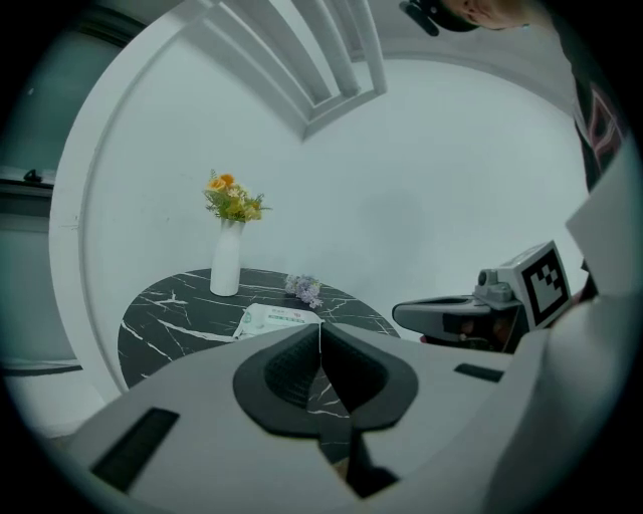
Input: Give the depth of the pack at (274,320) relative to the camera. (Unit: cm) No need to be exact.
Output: 29
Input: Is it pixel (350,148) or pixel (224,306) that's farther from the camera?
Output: pixel (350,148)
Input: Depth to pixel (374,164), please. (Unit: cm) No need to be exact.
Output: 71
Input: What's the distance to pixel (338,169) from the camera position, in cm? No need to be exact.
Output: 80
